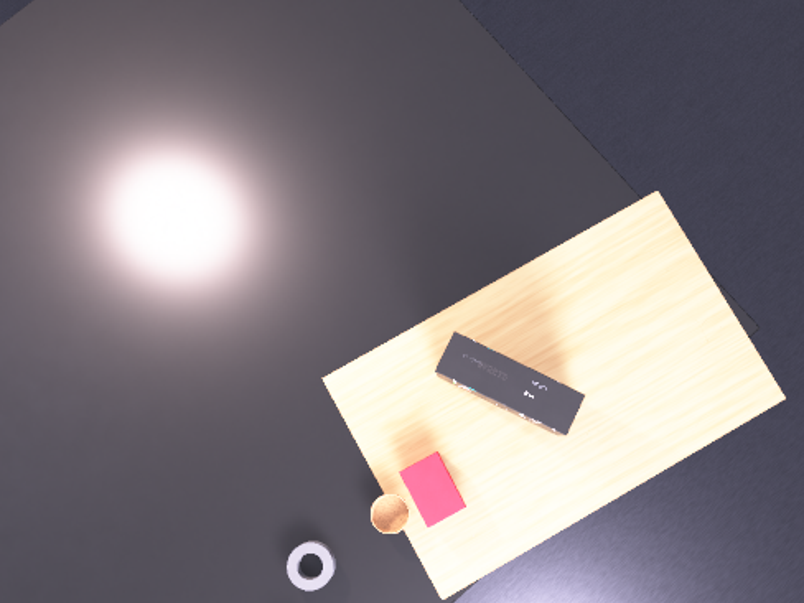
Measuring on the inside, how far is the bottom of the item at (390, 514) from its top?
0.018 m
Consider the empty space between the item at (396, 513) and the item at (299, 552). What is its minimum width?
0.065 m
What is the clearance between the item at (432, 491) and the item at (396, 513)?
0.009 m
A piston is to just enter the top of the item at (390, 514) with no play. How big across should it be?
0.046 m
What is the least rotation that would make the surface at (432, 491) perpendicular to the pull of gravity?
0°
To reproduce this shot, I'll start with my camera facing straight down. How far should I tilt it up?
9°
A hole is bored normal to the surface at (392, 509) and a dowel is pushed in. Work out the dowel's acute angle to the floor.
90°
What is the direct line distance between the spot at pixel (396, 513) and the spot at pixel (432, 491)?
0.060 m
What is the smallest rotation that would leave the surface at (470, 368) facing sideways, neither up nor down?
90°
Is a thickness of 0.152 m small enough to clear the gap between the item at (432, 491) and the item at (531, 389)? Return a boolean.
false
